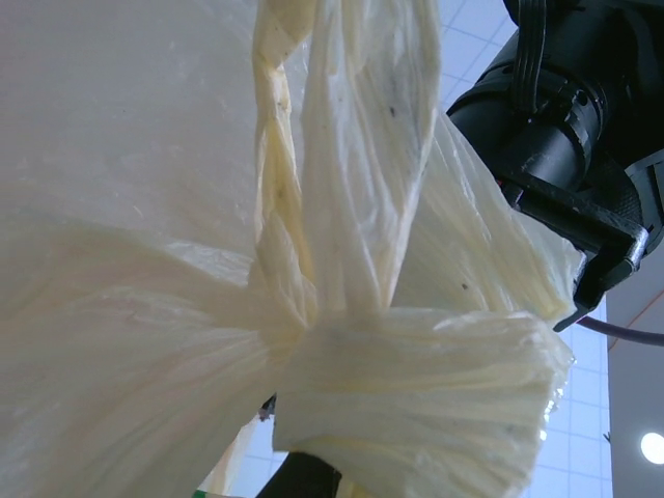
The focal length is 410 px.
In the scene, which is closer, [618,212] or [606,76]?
[606,76]

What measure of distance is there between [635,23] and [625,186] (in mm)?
65

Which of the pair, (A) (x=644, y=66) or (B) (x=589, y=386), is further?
(B) (x=589, y=386)

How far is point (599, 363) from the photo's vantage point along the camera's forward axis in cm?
75.0

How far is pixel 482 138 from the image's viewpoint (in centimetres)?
13.7

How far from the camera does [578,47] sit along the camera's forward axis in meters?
0.152

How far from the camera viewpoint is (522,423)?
0.071 metres

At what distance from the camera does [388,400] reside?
67 mm

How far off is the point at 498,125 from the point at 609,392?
2.552 feet

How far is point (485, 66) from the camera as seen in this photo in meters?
0.715

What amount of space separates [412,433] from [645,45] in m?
0.187

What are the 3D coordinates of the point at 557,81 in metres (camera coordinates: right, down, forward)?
(0.081, -0.061, 0.146)

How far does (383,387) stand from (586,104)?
13.7 centimetres

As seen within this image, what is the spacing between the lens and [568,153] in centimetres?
14.0

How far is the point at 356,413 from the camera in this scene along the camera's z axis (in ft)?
0.219

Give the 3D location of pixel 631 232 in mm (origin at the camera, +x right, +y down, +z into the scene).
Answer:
(84, -5, 114)

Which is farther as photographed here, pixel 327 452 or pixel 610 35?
pixel 610 35

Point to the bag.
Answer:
[415, 384]
